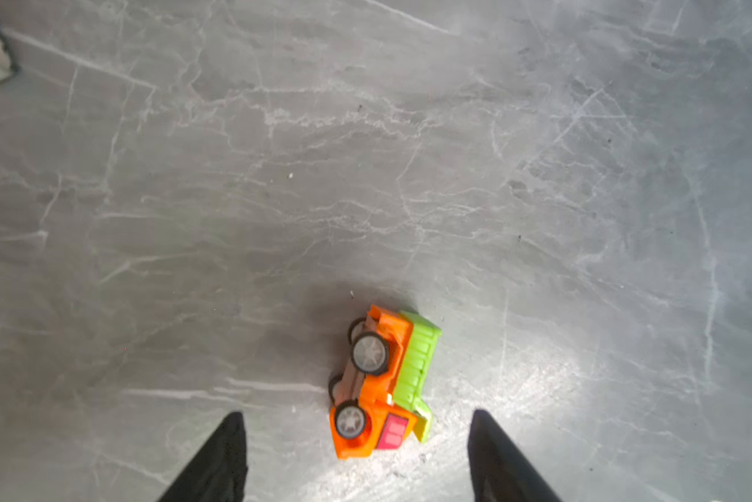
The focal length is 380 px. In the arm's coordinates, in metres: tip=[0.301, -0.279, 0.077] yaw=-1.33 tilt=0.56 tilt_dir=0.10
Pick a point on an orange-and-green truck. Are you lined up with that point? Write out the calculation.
Orange-and-green truck: at (382, 383)
Going straight down, the gripper lands at: (352, 382)
Gap right in the image: about 0.010 m
Gap up in the image: about 0.001 m
Image right, in the arm's axes = (cos(yaw), sin(yaw)) = (cos(-1.33), sin(-1.33)) = (0.238, -0.971)
Image up, in the arm's axes = (-sin(yaw), cos(yaw)) = (0.971, 0.238)
Move = gap right * image right + gap up * image up = 0.010 * (0.238, -0.971) + 0.001 * (0.971, 0.238) = (0.003, -0.009) m
Target = tip + move = (0.301, -0.279) + (0.003, -0.009) = (0.304, -0.288) m
Length of the move = sqrt(0.003^2 + (-0.009)^2) = 0.009 m
Lined up (within 0.02 m)? 0.009 < 0.02, so yes
